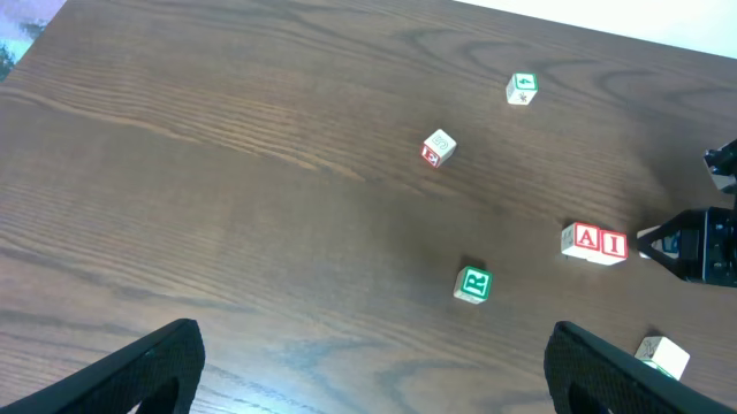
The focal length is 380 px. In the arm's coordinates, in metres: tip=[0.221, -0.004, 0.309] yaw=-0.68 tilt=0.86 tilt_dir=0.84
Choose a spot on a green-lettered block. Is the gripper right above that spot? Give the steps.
Green-lettered block: at (475, 280)
Spot straight below the gripper: (351, 357)
Gap right in the image ~ 0.128 m
Gap up in the image ~ 0.078 m
Image right, in the arm's axes = (cos(yaw), sin(yaw)) = (cos(-0.68), sin(-0.68)) = (0.778, -0.629)
Image up, in the arm's axes = (-sin(yaw), cos(yaw)) = (0.629, 0.778)
Move = gap right * image right + gap up * image up = 0.128 * (0.778, -0.629) + 0.078 * (0.629, 0.778) = (0.149, -0.020) m
New position = tip + move = (0.221, -0.004) + (0.149, -0.020) = (0.370, -0.024) m
Distance to move = sqrt(0.149**2 + (-0.020)**2) = 0.150 m
Lined up (within 0.02 m)? 0.150 >= 0.02, so no
